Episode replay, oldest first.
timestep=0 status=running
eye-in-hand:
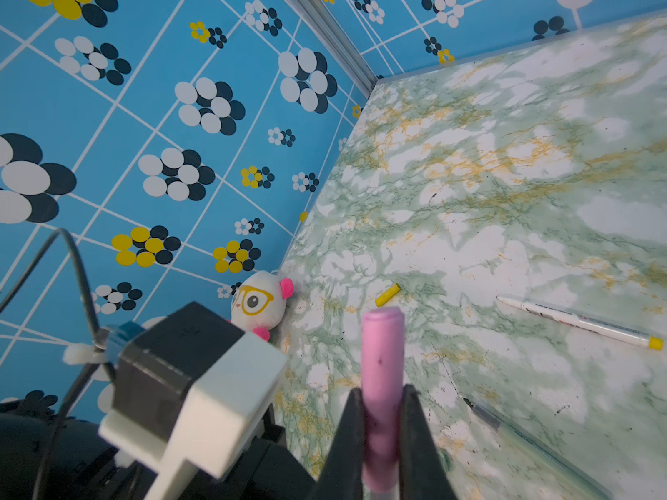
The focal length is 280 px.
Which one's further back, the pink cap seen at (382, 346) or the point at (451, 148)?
The point at (451, 148) is further away.
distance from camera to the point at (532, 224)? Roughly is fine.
Roughly 0.29m from the viewpoint.
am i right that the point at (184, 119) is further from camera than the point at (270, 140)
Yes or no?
no
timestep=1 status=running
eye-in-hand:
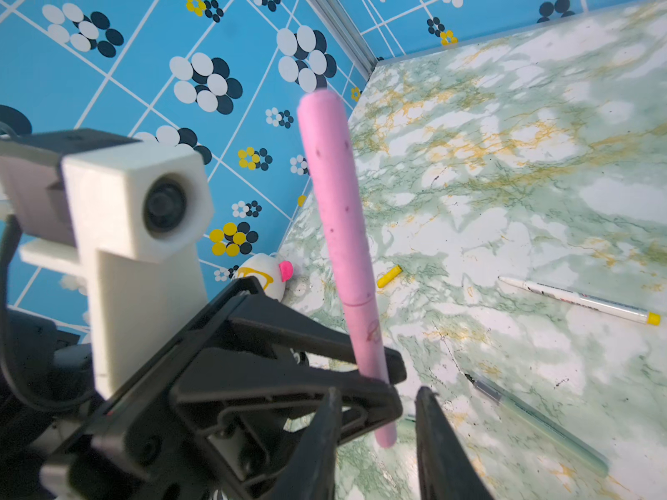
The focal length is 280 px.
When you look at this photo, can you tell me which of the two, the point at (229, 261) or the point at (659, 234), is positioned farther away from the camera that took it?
I think the point at (229, 261).
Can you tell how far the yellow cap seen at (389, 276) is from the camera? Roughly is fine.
Looks like 0.39m.
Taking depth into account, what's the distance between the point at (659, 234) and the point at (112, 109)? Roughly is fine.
Around 0.72m.
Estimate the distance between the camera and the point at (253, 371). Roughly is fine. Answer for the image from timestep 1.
Close to 0.11m.
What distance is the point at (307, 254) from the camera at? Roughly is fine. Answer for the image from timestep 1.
Roughly 0.56m.
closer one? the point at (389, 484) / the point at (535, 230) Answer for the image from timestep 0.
The point at (389, 484), I think.
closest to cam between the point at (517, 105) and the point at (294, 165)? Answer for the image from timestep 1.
The point at (517, 105), it seems.
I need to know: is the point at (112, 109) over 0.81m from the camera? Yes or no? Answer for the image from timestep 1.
no
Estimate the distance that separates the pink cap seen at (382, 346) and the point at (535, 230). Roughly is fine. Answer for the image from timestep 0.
It comes to 0.30m.
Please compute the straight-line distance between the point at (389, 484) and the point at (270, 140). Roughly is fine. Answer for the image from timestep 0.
Best guess: 0.66m.
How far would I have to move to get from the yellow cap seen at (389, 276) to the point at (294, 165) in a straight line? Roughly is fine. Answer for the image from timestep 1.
roughly 0.40m
